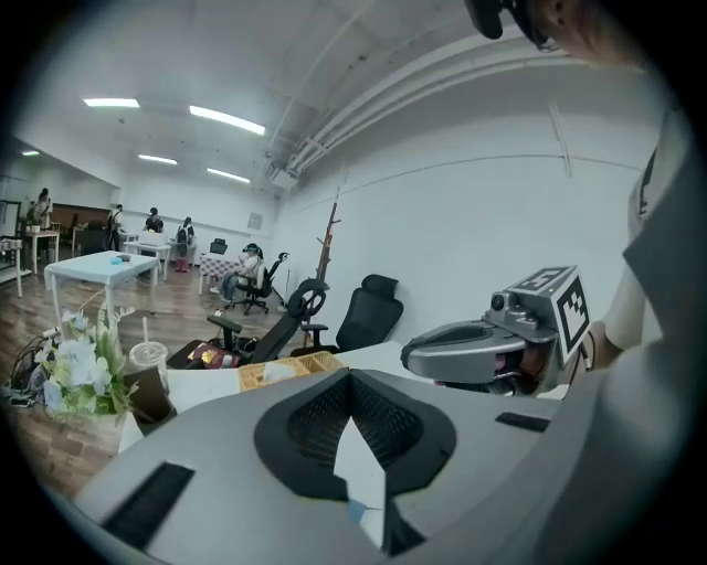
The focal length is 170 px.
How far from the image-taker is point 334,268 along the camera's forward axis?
208.0cm

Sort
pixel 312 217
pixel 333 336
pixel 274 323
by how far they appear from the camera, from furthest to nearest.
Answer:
pixel 312 217, pixel 274 323, pixel 333 336

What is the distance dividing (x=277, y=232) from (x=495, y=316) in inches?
214.16

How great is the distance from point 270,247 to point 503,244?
5974 millimetres

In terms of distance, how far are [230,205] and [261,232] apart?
133.7cm

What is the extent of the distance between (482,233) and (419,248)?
0.463 metres

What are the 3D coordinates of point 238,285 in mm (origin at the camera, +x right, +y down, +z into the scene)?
(-1871, 48, 2418)

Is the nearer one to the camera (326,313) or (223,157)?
(326,313)

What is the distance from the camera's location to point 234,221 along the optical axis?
4475 mm

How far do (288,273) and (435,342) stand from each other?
3298 mm

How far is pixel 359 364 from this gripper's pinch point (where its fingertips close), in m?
0.654

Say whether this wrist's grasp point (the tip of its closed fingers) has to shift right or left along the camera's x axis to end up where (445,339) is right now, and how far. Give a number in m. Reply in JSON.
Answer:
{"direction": "right", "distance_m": 0.089}

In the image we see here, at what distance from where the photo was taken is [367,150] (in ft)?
6.153

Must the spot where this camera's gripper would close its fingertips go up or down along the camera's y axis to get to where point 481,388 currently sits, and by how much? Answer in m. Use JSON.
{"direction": "down", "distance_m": 0.038}

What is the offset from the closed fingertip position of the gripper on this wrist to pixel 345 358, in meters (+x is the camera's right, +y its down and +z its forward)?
(-0.038, 0.297, 0.613)

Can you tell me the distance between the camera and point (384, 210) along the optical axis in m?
1.531

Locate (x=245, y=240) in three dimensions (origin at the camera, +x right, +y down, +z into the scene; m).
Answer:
(-3.544, -1.423, 4.909)

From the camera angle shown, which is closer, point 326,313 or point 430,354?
point 430,354

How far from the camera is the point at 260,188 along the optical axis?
4.557 m

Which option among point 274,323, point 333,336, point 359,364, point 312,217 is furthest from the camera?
point 312,217

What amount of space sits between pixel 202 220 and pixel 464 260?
20.374 ft

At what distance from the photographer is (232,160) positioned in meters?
3.366

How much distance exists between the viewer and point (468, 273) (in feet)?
3.005

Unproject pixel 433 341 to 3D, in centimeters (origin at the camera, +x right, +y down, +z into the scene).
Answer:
(8.1, 5.9, 14.8)

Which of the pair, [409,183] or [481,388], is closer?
[481,388]

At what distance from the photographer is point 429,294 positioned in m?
1.110

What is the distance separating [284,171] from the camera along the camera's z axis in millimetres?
3056
